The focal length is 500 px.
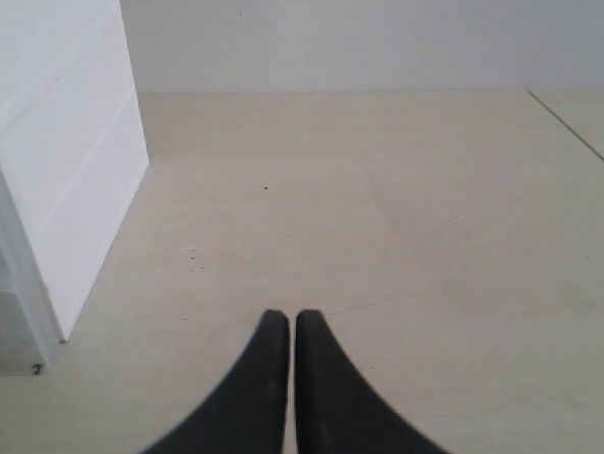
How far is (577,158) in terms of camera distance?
1.656 feet

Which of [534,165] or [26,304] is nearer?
[26,304]

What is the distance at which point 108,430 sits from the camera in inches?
10.36

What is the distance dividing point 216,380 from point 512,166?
354 mm

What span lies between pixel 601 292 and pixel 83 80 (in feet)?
1.236

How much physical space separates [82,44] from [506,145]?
408 mm

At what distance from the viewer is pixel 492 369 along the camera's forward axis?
29.6 centimetres

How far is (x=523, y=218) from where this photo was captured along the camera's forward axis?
418 mm

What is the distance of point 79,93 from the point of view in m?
0.329

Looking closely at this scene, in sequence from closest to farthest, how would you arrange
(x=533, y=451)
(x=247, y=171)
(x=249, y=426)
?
(x=249, y=426) < (x=533, y=451) < (x=247, y=171)

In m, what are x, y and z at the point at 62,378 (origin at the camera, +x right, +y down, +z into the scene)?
(-0.135, 0.085, 0.289)

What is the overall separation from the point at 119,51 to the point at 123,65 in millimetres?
14

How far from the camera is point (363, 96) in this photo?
638 mm

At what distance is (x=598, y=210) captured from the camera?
16.84 inches

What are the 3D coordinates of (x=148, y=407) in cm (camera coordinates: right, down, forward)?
(-8.2, 9.6, 27.5)

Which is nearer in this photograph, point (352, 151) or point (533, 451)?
point (533, 451)

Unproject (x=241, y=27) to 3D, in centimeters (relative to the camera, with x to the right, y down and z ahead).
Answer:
(-7.1, -23.4, 58.7)

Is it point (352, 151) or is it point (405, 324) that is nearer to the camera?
point (405, 324)

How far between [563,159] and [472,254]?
0.200m

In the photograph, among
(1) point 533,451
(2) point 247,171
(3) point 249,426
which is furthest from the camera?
(2) point 247,171

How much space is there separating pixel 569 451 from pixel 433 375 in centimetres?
7.3

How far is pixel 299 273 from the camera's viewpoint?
1.192 ft

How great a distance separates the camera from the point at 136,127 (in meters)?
0.455
